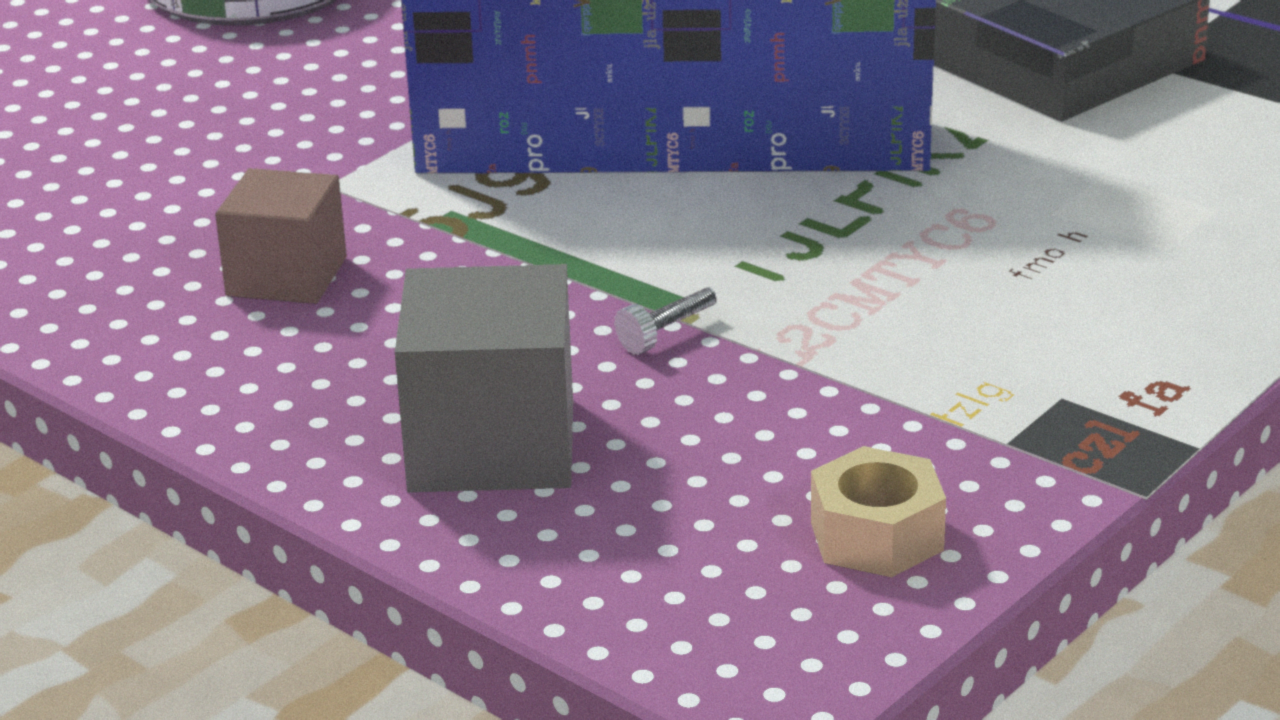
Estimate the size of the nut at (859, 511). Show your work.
Actual size ~ 3.5 cm
Edge pixels: (811, 511), (945, 511)
Apparent size = 945 - 811 = 134 px
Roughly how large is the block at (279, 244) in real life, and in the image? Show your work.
Actual size ~ 4.1 cm
Edge pixels: (276, 299), (285, 171)
Apparent size = sqrt((285 - 276)**2 + (299 - 171)**2) = 128 px
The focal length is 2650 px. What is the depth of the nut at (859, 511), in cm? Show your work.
Distance = focal length * actual size / apparent size = 2650 * 3.5 / 134 = 69.2 cm
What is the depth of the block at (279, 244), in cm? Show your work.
Distance = focal length * actual size / apparent size = 2650 * 4.1 / 128 = 84.9 cm
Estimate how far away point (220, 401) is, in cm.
76.9
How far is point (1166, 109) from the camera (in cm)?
91.3
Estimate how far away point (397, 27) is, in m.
0.991
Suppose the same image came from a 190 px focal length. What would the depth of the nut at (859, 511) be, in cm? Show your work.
Distance = focal length * actual size / apparent size = 190 * 3.5 / 134 = 5.0 cm
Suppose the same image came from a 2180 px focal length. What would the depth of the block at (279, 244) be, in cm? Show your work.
Distance = focal length * actual size / apparent size = 2180 * 4.1 / 128 = 69.8 cm
